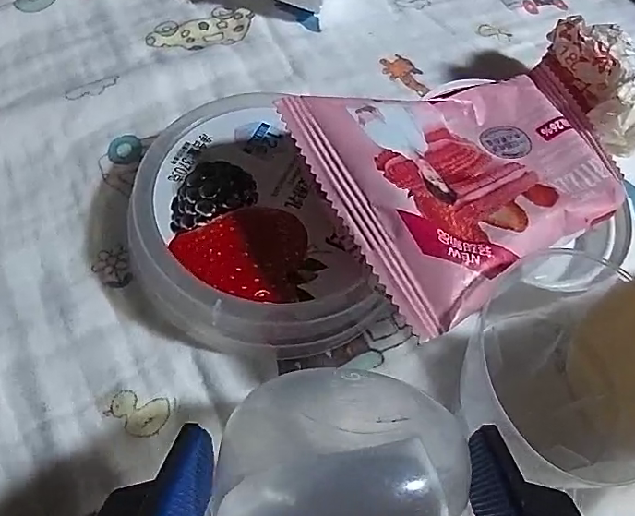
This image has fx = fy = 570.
camera-to-surface at 508,247 distance	14.9 cm.
the surface at 365,42 to the surface at 137,503 depth separation	15.8 cm.
the surface at 325,72 depth value	22.9 cm.
